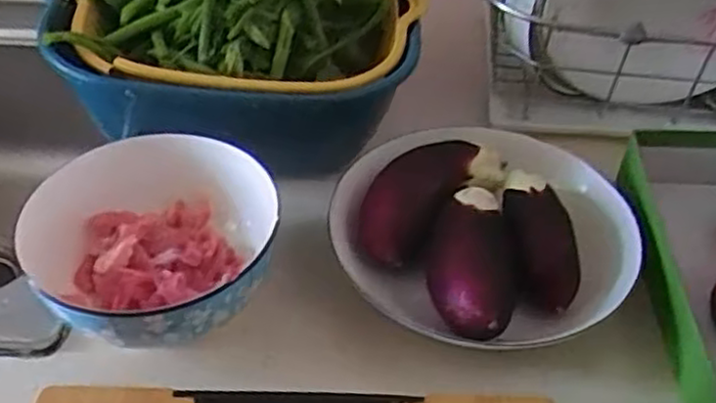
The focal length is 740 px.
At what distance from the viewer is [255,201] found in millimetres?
438

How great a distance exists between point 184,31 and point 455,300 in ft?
0.825

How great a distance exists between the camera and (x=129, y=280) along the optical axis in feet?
1.297

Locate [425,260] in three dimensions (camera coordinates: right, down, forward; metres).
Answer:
(0.040, 0.035, 0.432)

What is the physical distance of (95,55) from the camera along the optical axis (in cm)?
45.3

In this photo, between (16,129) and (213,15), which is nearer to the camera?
(213,15)

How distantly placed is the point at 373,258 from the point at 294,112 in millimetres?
101

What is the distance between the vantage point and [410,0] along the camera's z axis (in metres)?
0.538

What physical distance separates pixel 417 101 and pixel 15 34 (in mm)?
374

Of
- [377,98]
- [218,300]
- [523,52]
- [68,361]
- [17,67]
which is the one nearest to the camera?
[218,300]

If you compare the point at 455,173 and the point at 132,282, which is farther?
the point at 455,173

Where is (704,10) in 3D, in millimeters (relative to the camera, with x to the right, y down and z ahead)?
(252, -139, 537)

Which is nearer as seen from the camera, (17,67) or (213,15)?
(213,15)

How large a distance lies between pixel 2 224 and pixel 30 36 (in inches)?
8.28

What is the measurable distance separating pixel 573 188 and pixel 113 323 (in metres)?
0.285

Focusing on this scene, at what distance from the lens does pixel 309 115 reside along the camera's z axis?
454 millimetres

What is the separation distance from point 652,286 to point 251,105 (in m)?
0.283

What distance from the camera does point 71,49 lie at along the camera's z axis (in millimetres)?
456

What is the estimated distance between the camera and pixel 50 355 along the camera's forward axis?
0.407 m

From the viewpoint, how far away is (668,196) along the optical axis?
1.719ft

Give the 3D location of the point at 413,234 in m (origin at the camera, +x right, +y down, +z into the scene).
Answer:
(0.033, 0.019, 0.436)

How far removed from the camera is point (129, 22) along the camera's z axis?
490 mm

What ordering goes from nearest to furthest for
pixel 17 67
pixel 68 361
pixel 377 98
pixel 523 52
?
pixel 68 361 < pixel 377 98 < pixel 523 52 < pixel 17 67
